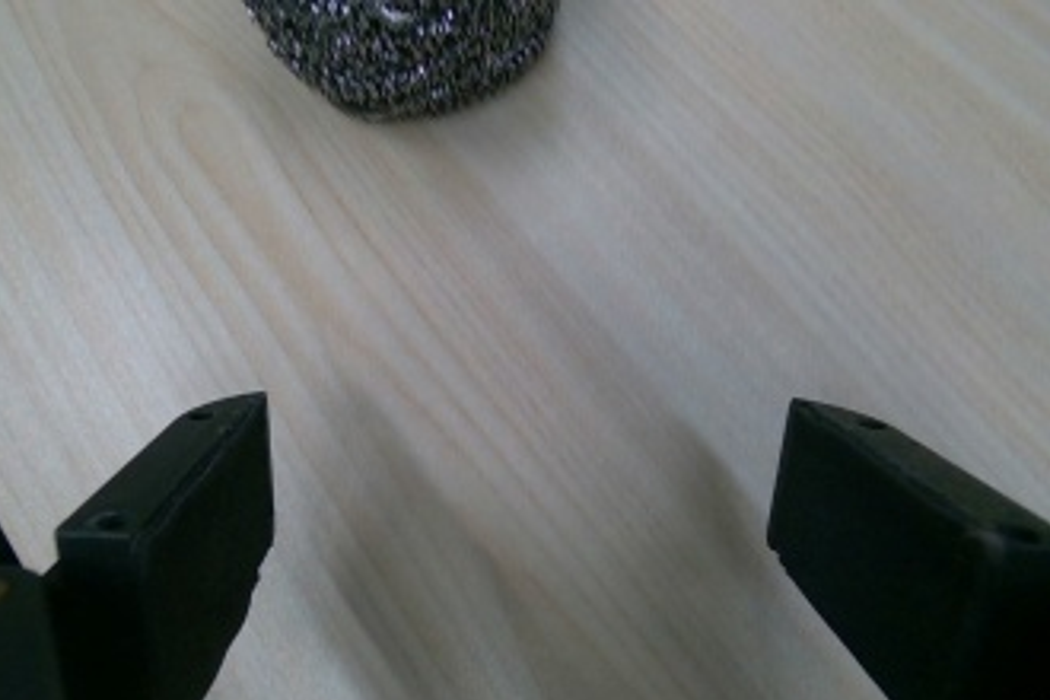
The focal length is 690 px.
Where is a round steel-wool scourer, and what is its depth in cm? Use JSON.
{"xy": [402, 58], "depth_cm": 11.9}
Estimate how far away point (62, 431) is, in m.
0.129
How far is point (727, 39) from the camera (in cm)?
13.2
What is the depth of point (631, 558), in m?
0.116
